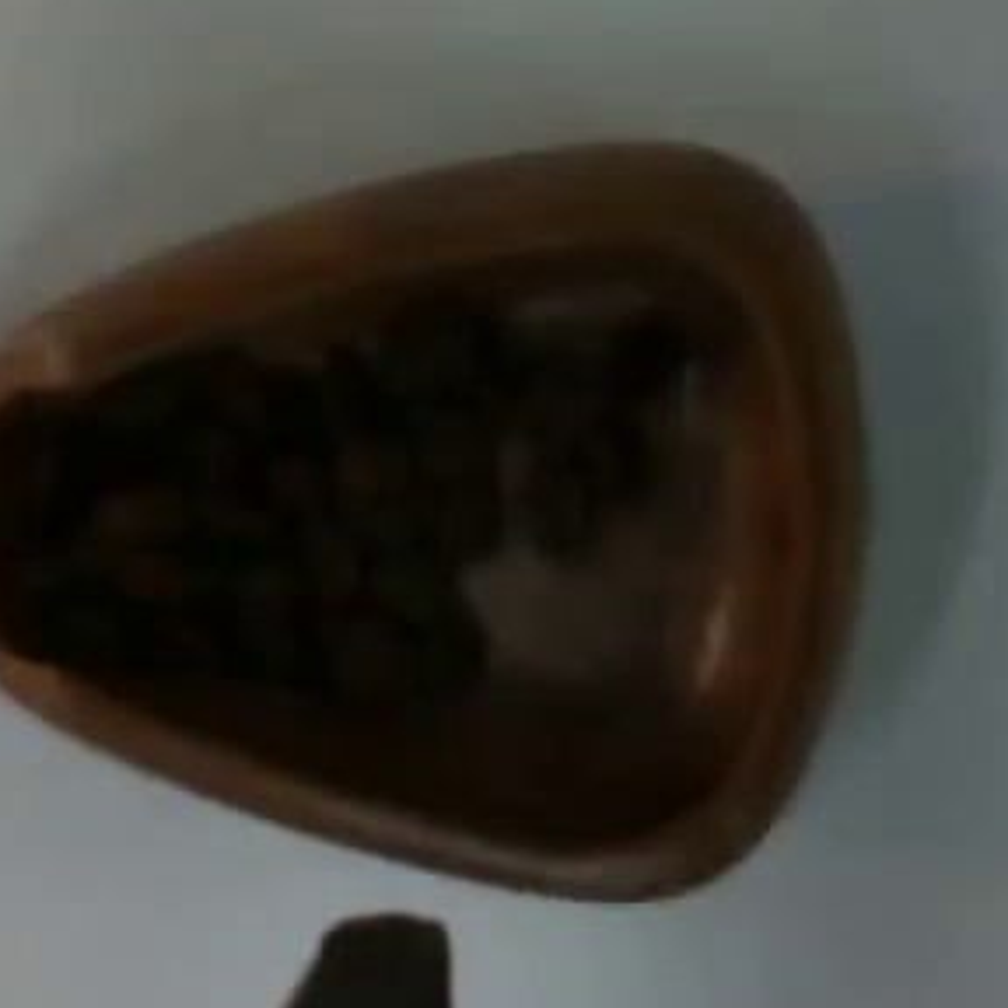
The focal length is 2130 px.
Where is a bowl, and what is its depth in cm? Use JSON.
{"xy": [628, 750], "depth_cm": 22.2}
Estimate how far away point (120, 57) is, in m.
0.221
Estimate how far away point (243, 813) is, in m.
0.233
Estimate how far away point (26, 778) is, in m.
0.231
